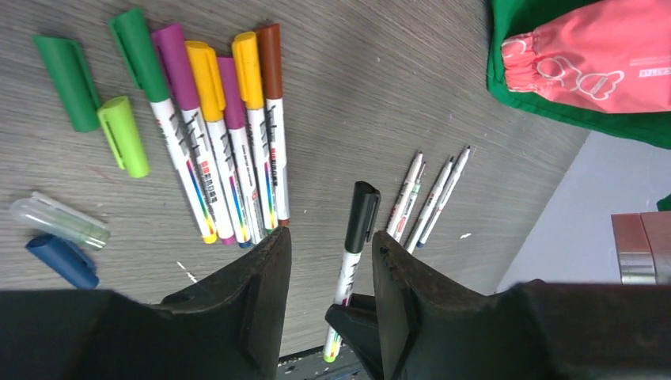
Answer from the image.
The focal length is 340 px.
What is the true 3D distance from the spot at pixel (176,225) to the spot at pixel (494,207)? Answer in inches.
~18.0 in

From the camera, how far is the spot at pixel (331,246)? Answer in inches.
~12.8 in

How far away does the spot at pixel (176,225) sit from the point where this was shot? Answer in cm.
~21.9 cm

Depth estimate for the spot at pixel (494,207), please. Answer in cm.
~51.9 cm

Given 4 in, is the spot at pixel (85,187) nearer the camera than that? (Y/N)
N

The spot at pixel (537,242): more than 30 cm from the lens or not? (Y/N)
Y

